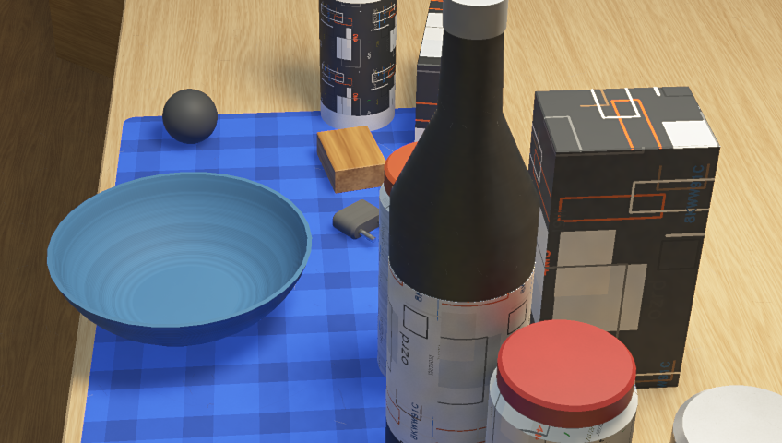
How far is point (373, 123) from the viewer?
1.104 metres

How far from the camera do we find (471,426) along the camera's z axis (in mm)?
739

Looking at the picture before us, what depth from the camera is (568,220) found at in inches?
30.77

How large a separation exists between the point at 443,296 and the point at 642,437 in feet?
0.678

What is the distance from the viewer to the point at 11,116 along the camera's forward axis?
2421mm

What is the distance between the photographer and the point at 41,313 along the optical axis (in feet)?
6.498

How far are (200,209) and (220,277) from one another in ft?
0.183

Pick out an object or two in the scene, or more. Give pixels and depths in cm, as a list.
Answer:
- box [622,216]: 78.3 cm
- block [350,159]: 103.5 cm

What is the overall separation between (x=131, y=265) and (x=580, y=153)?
1.129 feet

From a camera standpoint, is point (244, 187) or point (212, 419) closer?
point (212, 419)

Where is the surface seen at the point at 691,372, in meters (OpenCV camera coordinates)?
(0.189, 0.095, 0.876)

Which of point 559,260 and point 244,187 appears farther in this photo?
point 244,187

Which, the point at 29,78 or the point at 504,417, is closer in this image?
the point at 504,417

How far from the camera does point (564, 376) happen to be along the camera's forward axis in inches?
26.59

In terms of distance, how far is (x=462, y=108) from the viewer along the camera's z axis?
65.2cm

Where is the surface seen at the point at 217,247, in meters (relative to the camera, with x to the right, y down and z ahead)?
(-0.120, 0.018, 0.960)

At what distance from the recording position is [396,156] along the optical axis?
0.796 m

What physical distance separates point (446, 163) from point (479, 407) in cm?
14.5
